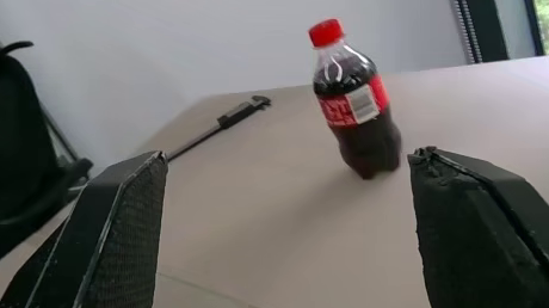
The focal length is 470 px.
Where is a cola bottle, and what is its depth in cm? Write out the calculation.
Location: (347, 84)
Edge pixels: (322, 22), (382, 171)
Span in the image = √((382 − 322)² + (171 − 22)²) = 161 px
Actual span ≈ 14.9 cm
Distance = focal length × actual span ÷ span in the image = 470 × 14.9 ÷ 161 = 43.5 cm
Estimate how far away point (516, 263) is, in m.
0.06
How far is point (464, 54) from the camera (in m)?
0.78
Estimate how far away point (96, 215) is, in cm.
7.0
